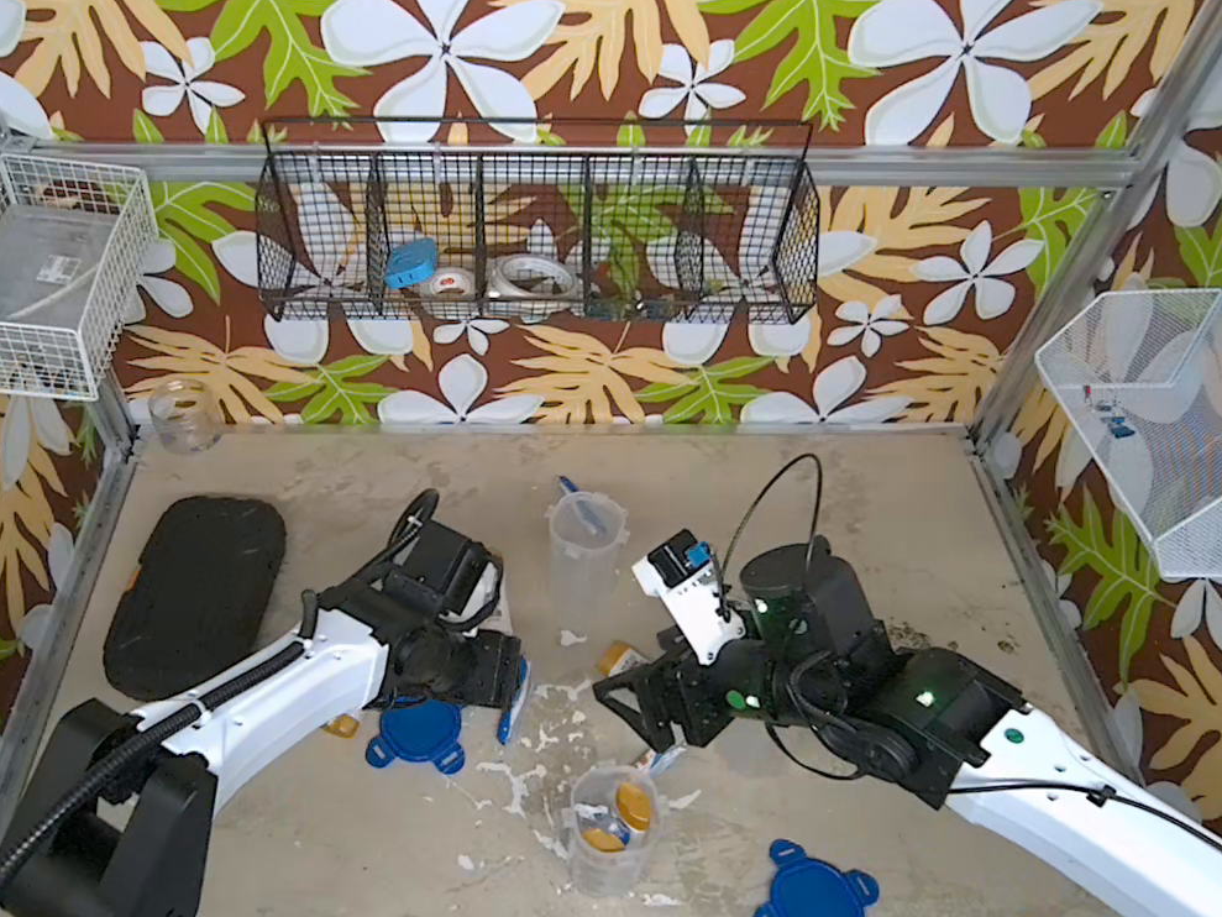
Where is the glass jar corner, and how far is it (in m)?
(188, 414), 1.247 m
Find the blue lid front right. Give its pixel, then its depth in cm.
(818, 906), 84.0 cm
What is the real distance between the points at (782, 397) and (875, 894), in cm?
65.2
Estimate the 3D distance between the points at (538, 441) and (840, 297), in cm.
42.2
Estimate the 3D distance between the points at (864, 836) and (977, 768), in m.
0.44
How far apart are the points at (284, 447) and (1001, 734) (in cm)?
94.8
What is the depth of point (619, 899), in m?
0.85
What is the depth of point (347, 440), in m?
1.23
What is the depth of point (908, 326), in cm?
114.6
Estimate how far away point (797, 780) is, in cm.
92.9
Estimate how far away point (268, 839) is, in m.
0.89
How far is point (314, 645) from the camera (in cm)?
58.0
